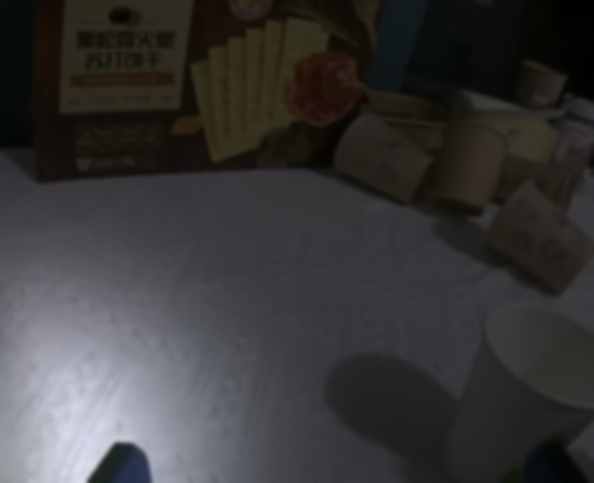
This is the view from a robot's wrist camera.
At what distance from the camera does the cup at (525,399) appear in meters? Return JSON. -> {"answer_m": 0.195}
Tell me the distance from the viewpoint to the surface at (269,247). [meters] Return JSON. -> {"answer_m": 0.411}
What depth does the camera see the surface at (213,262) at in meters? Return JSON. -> {"answer_m": 0.381}
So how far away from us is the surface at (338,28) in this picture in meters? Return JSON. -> {"answer_m": 0.496}
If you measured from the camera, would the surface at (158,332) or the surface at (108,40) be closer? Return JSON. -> {"answer": "surface at (158,332)"}
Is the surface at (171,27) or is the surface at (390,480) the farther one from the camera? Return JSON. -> {"answer": "surface at (171,27)"}
